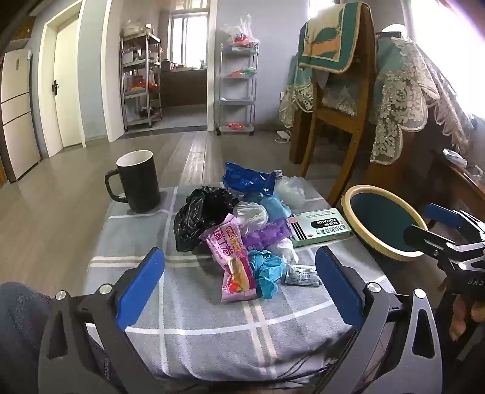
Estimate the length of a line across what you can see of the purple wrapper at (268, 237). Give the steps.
Real size ≈ 3.3 cm
Endpoints: (263, 225), (271, 245)
Size in the image = √((271 - 263)² + (245 - 225)²) = 22 px
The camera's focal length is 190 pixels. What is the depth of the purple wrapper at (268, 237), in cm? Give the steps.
Depth = focal length × real size / size in the image = 190 × 3.3 / 22 = 28.5 cm
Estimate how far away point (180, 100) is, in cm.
304.5
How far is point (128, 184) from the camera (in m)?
0.321
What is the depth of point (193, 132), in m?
1.707
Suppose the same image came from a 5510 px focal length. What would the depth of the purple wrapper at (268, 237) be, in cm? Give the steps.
Depth = focal length × real size / size in the image = 5510 × 3.3 / 22 = 826.5 cm
